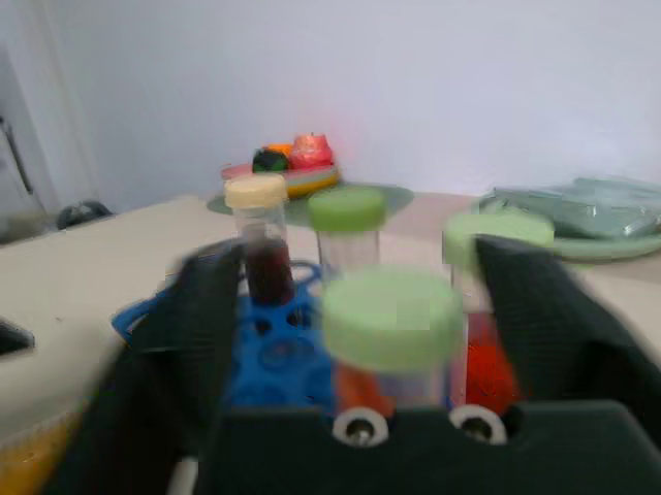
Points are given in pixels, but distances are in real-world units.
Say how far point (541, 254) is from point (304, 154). 618 mm
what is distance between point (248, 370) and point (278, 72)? 666 mm
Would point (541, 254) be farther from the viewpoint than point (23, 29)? No
